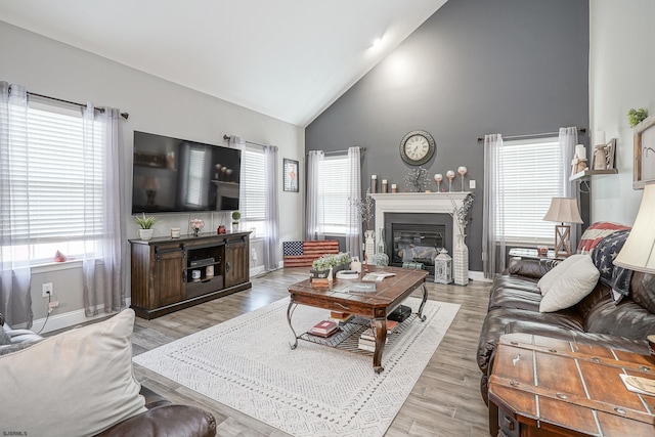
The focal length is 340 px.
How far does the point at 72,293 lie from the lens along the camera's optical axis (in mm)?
3562

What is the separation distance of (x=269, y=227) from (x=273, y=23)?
127 inches

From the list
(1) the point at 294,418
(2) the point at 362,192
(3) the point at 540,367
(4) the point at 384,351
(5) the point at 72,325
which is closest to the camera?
(3) the point at 540,367

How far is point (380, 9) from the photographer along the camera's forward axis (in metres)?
4.86

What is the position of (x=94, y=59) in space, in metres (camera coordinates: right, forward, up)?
(-2.55, 3.69, 1.74)

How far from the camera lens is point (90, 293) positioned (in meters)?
3.63

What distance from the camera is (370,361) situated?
8.73ft

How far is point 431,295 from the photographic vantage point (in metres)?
4.61

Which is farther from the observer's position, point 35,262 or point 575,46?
point 575,46

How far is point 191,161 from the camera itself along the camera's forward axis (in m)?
4.46

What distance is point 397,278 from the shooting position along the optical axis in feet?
10.8

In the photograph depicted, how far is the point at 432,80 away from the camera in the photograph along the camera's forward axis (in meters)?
5.64

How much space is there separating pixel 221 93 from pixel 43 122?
236cm

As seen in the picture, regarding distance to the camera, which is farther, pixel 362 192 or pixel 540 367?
pixel 362 192

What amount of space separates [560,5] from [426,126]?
2.38 meters

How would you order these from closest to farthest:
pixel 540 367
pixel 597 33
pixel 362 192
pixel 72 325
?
pixel 540 367, pixel 72 325, pixel 597 33, pixel 362 192

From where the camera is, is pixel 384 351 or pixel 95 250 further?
pixel 95 250

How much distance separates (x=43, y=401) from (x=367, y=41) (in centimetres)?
580

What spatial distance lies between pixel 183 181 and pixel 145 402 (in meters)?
3.55

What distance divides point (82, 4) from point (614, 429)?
4.52 meters

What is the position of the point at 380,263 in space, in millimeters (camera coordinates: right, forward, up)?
(897, 5719, -766)

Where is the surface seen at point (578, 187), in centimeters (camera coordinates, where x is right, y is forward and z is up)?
(345, 461, 42)

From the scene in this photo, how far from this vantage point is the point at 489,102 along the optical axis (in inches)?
206
